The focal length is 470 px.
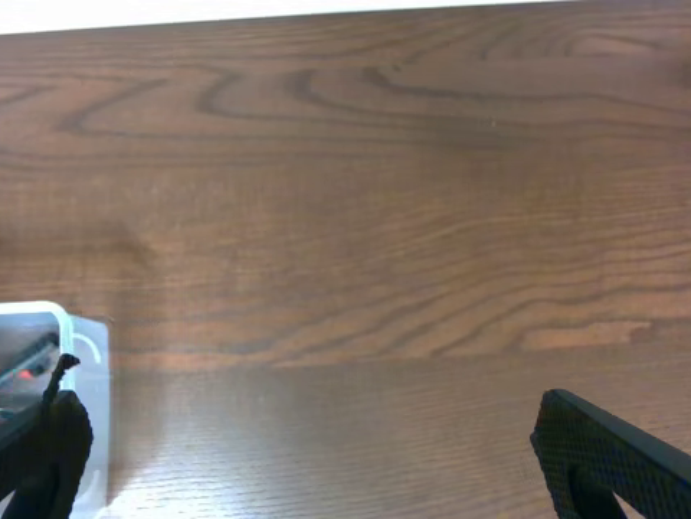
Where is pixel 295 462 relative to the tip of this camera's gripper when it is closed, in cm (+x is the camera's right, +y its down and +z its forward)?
(-3.6, 14.0, 30.6)

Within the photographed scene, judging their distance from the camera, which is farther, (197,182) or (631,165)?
(631,165)

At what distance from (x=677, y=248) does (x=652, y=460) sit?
0.475m

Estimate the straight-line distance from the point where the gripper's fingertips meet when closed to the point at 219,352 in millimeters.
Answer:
339

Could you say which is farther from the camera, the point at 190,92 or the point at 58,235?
the point at 190,92

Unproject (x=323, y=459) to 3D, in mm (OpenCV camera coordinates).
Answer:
(-20, 172, 403)

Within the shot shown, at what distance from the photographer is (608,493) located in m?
0.079

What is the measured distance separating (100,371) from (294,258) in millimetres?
201

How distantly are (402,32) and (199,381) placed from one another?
0.399m

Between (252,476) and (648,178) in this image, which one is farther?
(648,178)

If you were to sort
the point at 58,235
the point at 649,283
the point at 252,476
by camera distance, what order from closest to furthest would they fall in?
the point at 252,476, the point at 58,235, the point at 649,283

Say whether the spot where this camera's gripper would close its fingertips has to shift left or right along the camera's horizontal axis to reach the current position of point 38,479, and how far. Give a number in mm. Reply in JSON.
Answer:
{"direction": "left", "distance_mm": 47}

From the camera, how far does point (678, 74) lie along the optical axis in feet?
1.630

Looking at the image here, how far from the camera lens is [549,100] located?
48.2cm

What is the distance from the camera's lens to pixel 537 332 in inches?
17.22

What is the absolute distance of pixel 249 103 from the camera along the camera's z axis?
1.509 feet

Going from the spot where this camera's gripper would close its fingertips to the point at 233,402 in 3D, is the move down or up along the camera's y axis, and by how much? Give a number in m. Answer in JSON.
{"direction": "down", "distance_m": 0.092}

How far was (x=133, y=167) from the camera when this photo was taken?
439 mm

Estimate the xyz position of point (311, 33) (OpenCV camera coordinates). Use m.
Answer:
(-0.036, -0.233, 0.478)

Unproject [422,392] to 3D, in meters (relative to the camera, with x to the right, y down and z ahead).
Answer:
(0.067, 0.118, 0.420)

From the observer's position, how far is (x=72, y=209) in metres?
0.428

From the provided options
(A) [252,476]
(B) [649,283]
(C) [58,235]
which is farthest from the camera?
(B) [649,283]

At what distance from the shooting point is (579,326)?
44.1 centimetres

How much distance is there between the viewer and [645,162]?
47.6 cm

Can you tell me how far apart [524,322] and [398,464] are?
0.560ft

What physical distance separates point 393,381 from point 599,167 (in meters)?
0.288

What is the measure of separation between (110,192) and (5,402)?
8.25 inches
